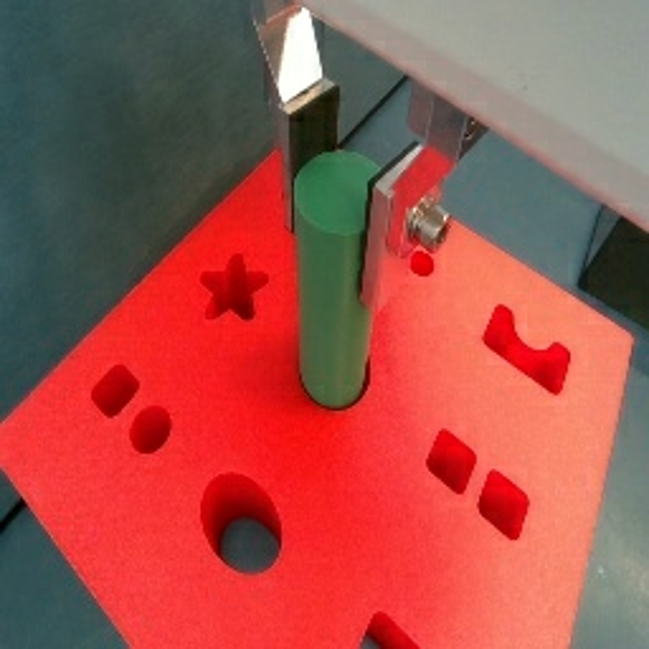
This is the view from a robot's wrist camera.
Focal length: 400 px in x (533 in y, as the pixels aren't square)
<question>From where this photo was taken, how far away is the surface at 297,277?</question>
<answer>roughly 0.148 metres</answer>
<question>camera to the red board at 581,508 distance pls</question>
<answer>roughly 0.170 metres</answer>
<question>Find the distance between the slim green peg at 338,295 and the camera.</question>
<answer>roughly 0.139 metres</answer>
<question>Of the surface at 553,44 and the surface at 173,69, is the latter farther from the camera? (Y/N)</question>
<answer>Y</answer>
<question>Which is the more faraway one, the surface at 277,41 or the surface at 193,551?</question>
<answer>the surface at 193,551</answer>
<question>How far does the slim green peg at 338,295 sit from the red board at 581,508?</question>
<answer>roughly 0.130 metres</answer>
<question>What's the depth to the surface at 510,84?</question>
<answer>roughly 0.064 metres</answer>
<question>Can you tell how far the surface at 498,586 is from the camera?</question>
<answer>roughly 0.155 metres</answer>
